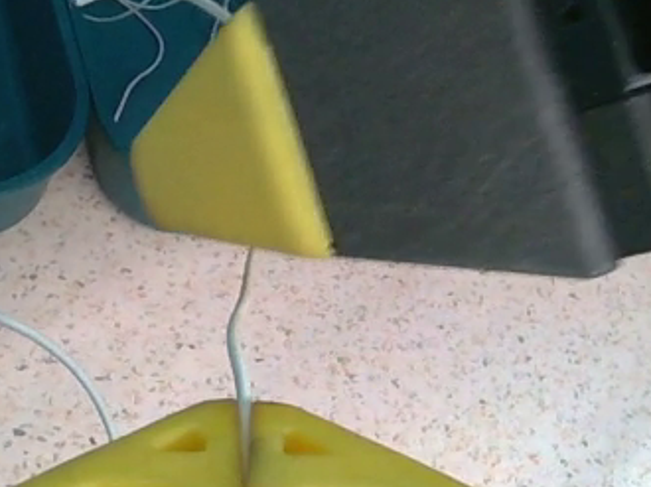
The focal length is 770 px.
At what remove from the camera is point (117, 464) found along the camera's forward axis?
74 mm

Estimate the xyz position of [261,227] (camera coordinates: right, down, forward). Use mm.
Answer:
(-9, -2, 105)

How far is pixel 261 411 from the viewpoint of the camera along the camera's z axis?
0.09m

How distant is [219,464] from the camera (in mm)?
76

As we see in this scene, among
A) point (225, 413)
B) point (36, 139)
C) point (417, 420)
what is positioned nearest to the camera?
point (225, 413)

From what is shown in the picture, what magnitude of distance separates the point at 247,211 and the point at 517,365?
13.17 inches

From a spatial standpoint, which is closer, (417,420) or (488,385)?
(417,420)

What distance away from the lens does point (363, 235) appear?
100mm

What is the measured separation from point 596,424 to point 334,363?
145 millimetres

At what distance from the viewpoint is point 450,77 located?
0.10m

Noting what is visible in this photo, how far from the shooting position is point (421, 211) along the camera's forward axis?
0.10 m

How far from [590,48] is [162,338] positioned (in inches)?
10.77

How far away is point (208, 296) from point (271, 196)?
0.27m

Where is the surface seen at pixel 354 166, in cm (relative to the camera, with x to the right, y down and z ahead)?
(0.3, -1.0, 9.9)

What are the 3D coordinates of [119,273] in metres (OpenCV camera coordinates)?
(-0.095, 0.014, 0.347)

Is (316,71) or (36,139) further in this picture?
(36,139)

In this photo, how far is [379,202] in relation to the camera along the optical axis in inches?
3.90

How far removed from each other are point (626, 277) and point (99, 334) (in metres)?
0.31

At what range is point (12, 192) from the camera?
0.896ft

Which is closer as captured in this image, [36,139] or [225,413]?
[225,413]

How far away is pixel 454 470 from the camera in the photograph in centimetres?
37.4

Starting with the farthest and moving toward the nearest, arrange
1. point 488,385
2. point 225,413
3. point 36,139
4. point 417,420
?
point 488,385, point 417,420, point 36,139, point 225,413

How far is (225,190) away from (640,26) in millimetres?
58
